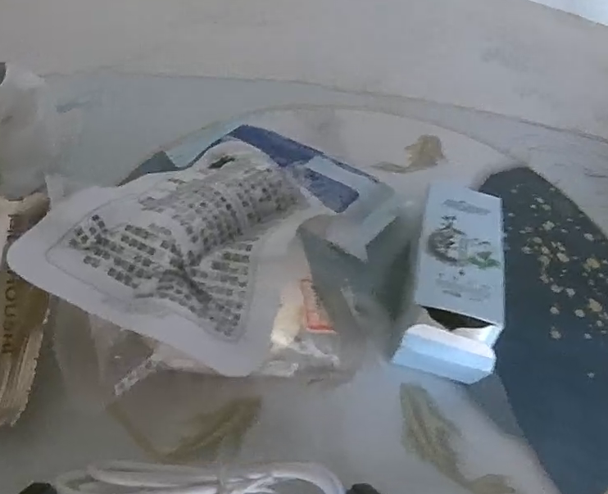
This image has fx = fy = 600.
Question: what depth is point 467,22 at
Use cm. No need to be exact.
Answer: 49 centimeters

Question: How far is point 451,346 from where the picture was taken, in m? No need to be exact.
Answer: 0.18 meters

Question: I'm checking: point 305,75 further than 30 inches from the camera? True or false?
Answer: false

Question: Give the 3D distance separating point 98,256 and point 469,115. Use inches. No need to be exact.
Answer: 10 inches

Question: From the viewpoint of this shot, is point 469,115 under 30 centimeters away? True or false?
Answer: false

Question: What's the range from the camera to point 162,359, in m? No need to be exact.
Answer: 0.18 meters

